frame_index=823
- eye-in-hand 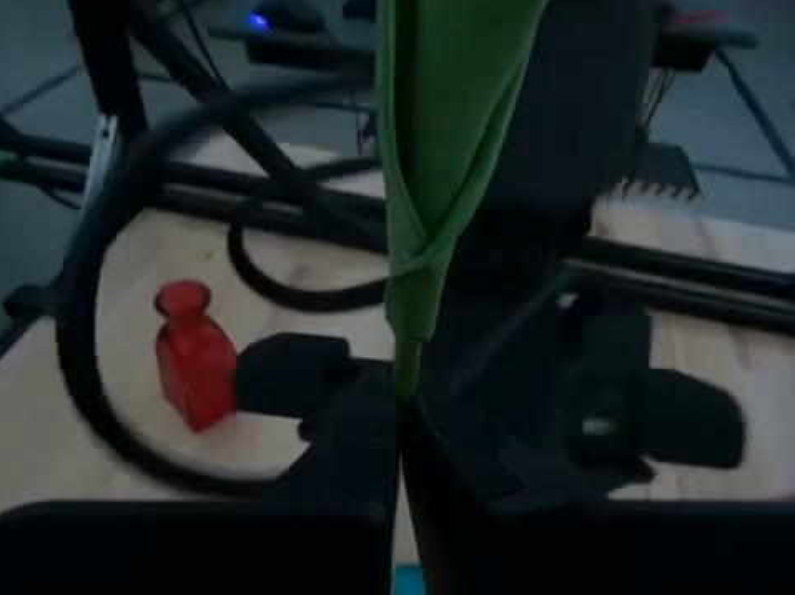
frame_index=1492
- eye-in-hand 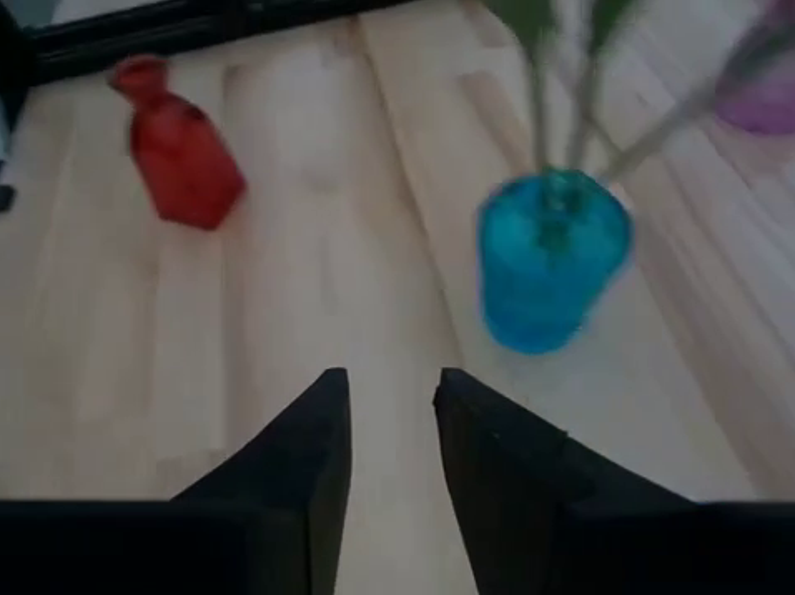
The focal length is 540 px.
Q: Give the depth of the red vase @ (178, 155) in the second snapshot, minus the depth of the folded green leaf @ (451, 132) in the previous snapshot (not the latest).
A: 26.8 centimeters.
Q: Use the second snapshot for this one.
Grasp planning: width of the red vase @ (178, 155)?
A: 5.7 centimeters.
